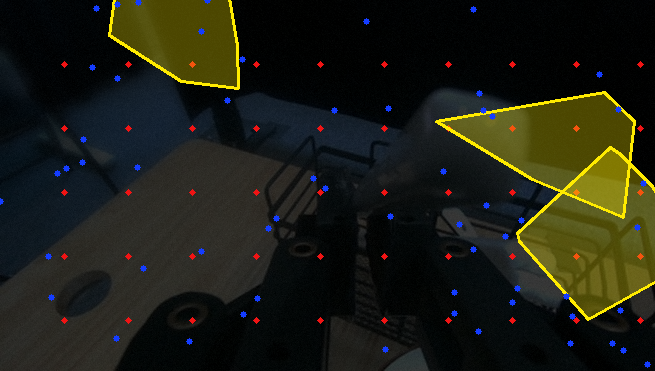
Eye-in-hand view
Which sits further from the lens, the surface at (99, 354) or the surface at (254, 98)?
The surface at (254, 98).
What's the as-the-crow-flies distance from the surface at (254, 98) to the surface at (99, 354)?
Approx. 1.66 m.
